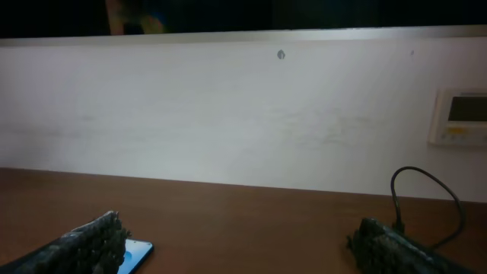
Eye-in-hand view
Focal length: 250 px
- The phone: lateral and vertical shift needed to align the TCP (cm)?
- Move the gripper 17.1cm to the left and 27.0cm down.
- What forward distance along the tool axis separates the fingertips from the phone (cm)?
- Around 22.2cm to go.
